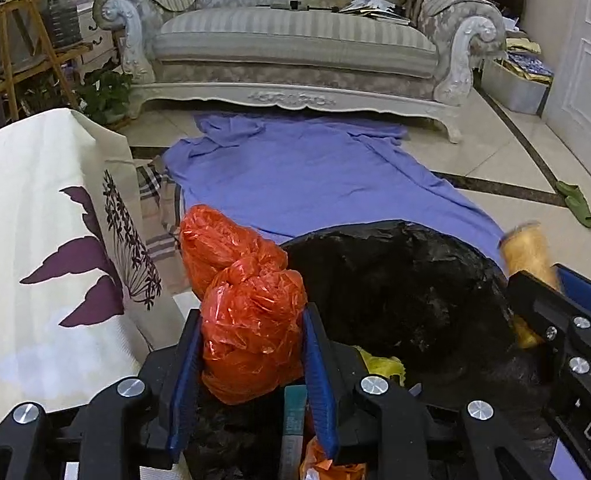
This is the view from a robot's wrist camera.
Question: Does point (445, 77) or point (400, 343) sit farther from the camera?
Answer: Point (445, 77)

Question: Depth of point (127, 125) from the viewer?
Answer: Roughly 152.4 cm

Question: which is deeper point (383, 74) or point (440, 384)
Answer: Point (383, 74)

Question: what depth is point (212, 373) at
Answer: Roughly 10.3 cm

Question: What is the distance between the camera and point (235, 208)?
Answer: Roughly 113.0 cm

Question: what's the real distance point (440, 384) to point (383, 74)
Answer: Roughly 140.1 cm

